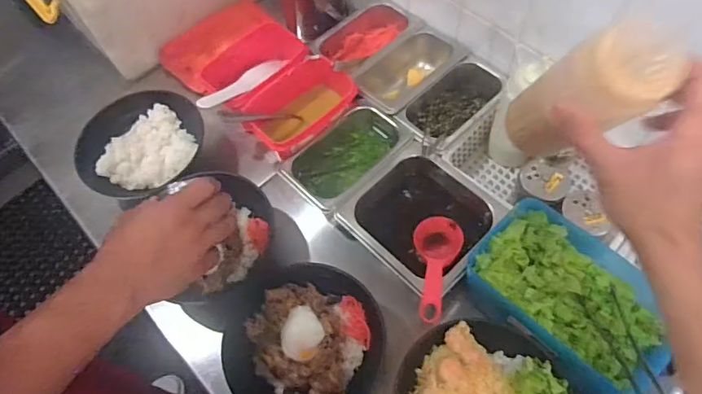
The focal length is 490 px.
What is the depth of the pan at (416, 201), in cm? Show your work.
Opposite edges: (357, 192), (457, 282)
Real span: about 18.2 cm
Span in pixels = sqrt((457 - 357)^2 + (282 - 192)^2) = 135 px
Depth = focal length * real span / span in pixels = 490 * 18.2 / 135 = 66.1 cm
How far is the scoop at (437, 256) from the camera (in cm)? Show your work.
Opposite edges: (436, 216), (436, 322)
Real span: about 13.3 cm
Span in pixels = 322 - 216 = 106 px
Depth = focal length * real span / span in pixels = 490 * 13.3 / 106 = 61.5 cm
